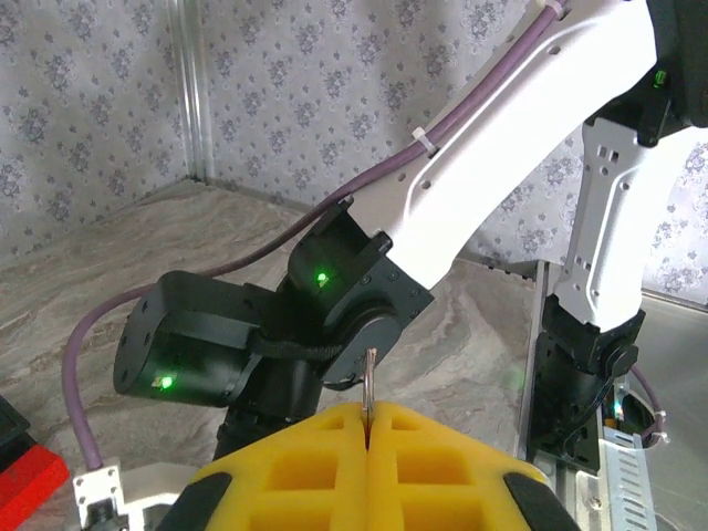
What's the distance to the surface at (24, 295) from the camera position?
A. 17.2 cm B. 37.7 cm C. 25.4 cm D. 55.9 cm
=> D.
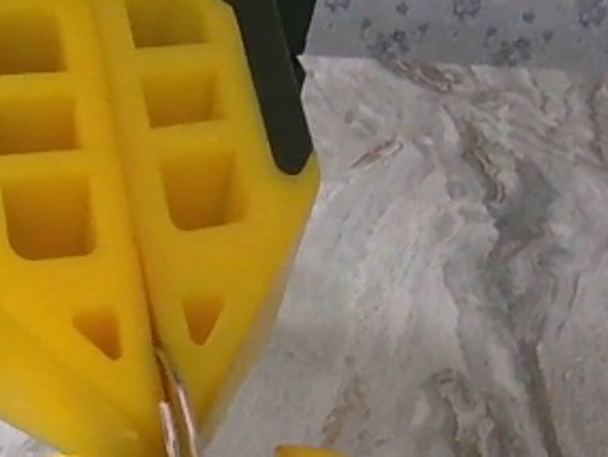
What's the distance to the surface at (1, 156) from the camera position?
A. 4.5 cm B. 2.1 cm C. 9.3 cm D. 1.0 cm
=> C.
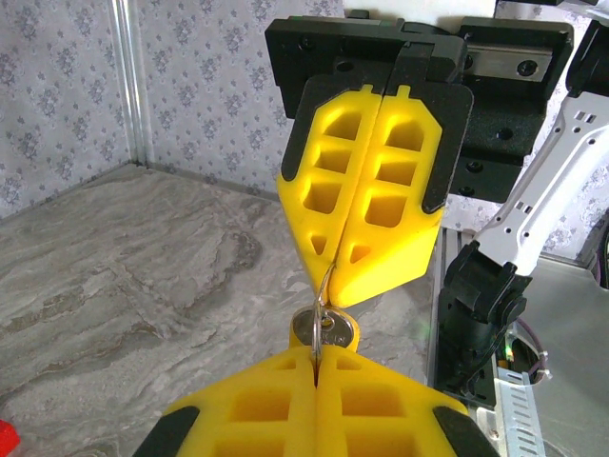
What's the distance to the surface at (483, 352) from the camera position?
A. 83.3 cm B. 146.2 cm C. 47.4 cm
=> C.
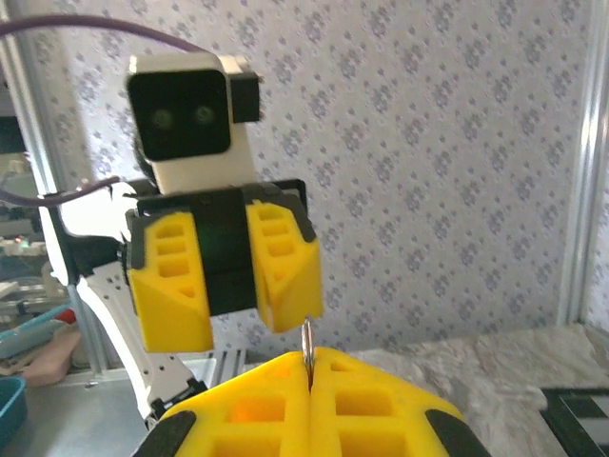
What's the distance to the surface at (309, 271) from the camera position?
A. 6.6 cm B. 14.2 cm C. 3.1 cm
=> B.
